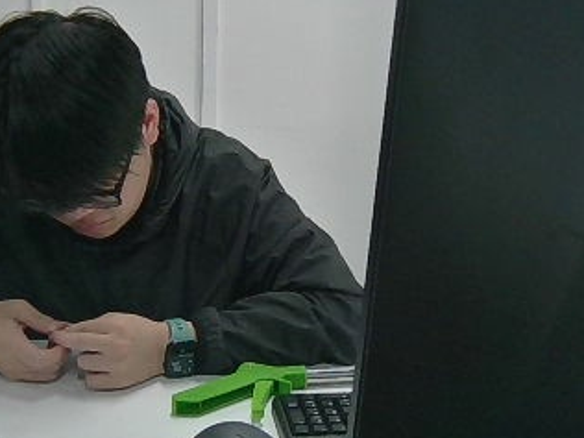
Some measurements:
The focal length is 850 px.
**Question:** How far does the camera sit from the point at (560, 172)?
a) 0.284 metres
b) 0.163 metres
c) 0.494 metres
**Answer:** c

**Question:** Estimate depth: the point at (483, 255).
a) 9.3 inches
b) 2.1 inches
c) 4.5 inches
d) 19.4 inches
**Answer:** d

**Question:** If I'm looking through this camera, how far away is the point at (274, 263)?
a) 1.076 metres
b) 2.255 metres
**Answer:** a

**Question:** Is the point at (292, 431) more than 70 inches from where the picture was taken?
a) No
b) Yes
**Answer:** a

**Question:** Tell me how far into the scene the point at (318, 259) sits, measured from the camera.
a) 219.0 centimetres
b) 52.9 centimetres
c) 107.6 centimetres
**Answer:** c

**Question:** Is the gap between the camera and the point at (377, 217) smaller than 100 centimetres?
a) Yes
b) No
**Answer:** a

